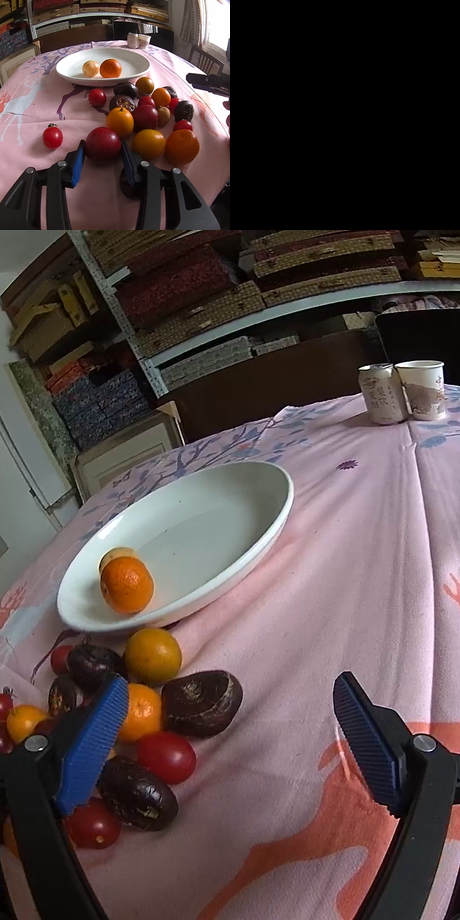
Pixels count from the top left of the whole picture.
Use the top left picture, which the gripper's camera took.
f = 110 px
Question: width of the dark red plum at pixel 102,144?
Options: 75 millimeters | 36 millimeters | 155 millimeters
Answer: 36 millimeters

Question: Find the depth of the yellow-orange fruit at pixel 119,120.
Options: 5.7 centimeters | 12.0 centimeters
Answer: 12.0 centimeters

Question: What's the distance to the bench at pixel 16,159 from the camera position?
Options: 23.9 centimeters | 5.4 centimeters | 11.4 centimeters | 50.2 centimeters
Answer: 11.4 centimeters

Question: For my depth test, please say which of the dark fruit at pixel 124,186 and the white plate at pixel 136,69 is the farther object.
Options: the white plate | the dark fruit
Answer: the white plate

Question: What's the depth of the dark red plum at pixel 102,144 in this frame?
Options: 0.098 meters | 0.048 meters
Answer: 0.098 meters

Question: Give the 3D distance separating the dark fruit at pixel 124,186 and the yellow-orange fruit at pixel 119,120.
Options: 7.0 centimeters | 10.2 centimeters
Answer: 7.0 centimeters

